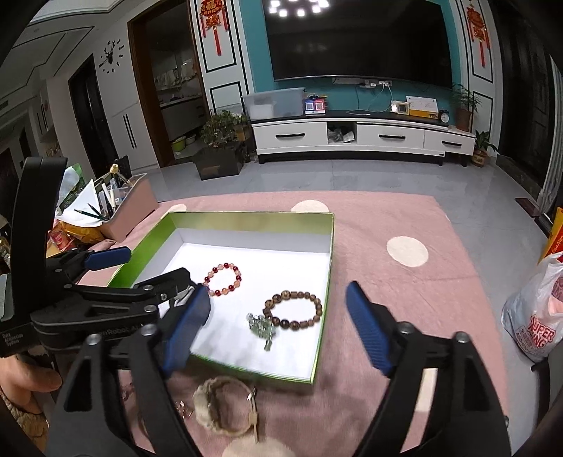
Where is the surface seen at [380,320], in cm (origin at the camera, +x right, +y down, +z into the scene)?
(4.3, 3.9, 7.9)

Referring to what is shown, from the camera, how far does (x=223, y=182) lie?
1.674 m

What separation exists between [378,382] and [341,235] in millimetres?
234

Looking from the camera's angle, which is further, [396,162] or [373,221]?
[396,162]

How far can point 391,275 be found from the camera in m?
0.266

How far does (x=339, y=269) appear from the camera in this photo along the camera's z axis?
0.962 ft

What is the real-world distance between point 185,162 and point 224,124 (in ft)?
3.113

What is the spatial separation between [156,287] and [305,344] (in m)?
0.167

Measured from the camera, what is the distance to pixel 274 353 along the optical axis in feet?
0.684

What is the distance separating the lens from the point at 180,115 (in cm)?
279.1

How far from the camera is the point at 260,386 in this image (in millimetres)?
179

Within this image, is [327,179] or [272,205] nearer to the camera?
[272,205]

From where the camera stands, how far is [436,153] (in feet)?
4.677

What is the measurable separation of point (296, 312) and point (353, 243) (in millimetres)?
147

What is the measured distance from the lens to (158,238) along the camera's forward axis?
0.322m

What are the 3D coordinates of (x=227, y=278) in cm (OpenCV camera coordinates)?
(-7.4, 7.4, 30.6)

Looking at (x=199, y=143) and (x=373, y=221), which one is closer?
(x=373, y=221)
